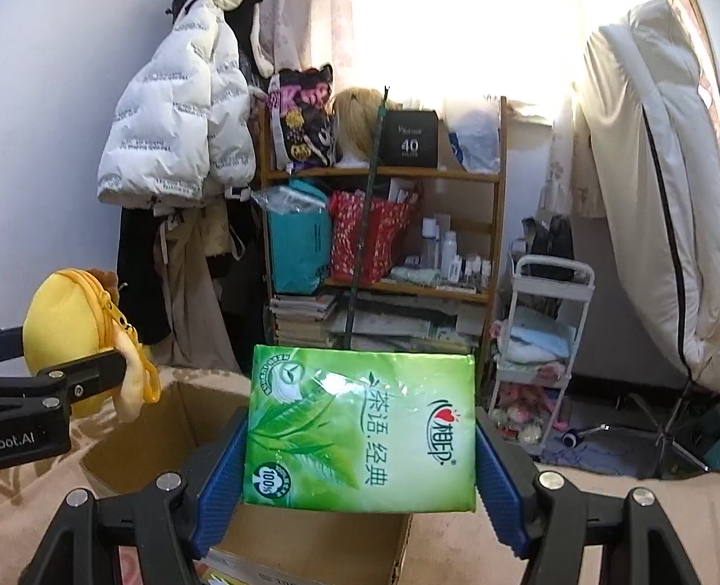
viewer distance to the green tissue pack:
9.4cm.
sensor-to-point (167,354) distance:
103.5cm.
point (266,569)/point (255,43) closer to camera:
Point (266,569).
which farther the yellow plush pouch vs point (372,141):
Point (372,141).
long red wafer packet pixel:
No long red wafer packet in this image.
